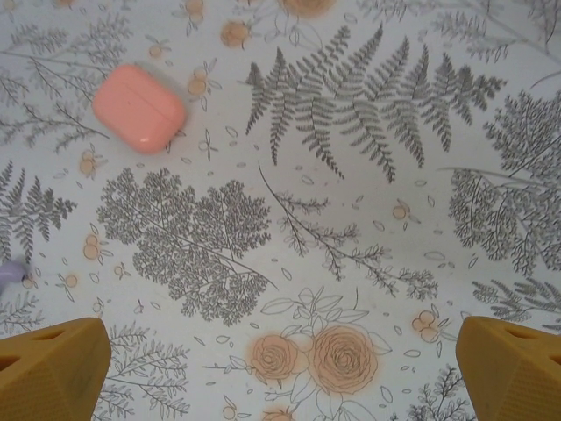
Along its own axes, the gripper should go toward the closed salmon-pink case near <138, 108> by nine centimetres left and three centimetres up.
Counting only the direction the gripper points, the closed salmon-pink case near <138, 108> is ahead of the jaw tips by fifteen centimetres.
